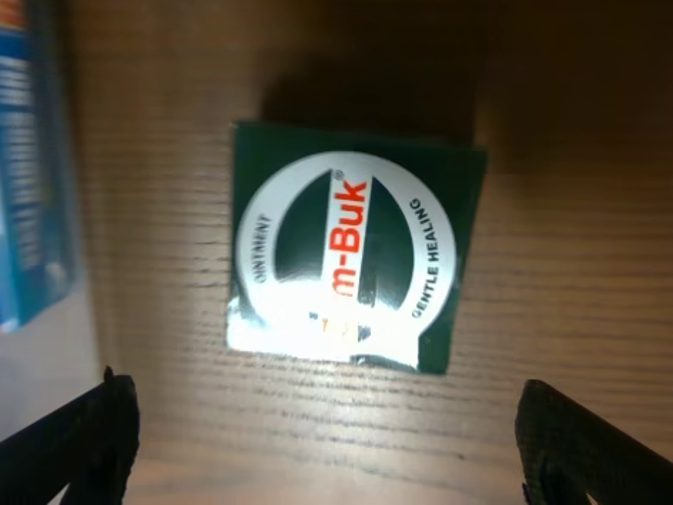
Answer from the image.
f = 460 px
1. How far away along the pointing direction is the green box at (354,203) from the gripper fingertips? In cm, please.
Approximately 3.6 centimeters.
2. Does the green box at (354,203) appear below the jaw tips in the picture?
No.
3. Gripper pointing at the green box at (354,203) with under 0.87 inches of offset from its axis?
No.
